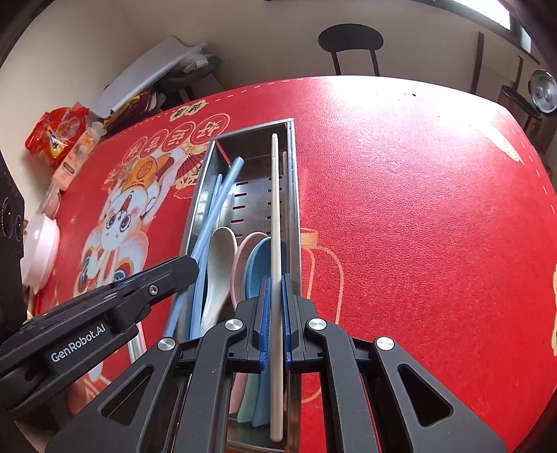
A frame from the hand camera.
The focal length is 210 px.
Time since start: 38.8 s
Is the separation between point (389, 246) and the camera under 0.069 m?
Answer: no
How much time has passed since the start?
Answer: 38.8 seconds have passed since the start.
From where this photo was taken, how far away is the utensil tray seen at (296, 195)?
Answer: 0.155 m
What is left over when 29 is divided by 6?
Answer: A remainder of 5
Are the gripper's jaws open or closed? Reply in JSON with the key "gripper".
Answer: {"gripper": "closed"}
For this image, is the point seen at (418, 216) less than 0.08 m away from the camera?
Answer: no
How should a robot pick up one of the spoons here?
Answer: Grip it gently by the handle and lift it slowly so it doesn't catch on the other utensils.
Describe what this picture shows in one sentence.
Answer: A black gripper is positioned over a long utensil tray holding spoons and chopsticks on a shiny red table decorated with cartoon art.
